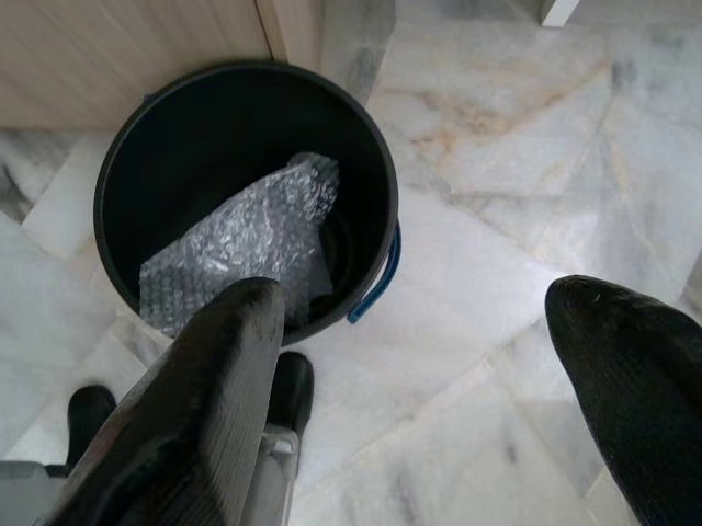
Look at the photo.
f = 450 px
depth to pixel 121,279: 44 centimeters
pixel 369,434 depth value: 67 centimeters
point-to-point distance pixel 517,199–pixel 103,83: 61 centimeters
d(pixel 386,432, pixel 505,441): 18 centimeters
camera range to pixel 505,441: 67 centimeters
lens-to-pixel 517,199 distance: 72 centimeters
